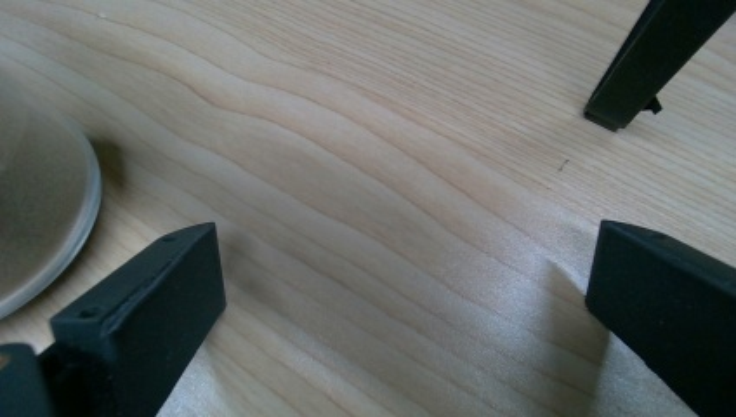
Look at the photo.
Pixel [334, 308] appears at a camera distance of 8.5 cm.
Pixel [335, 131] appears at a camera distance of 10.8 cm.
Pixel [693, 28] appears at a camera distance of 8.0 cm.
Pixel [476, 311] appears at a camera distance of 8.5 cm.
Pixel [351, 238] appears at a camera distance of 9.3 cm.
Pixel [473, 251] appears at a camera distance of 9.1 cm.
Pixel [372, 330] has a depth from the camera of 8.3 cm.
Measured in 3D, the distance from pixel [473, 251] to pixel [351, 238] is 3.0 cm.
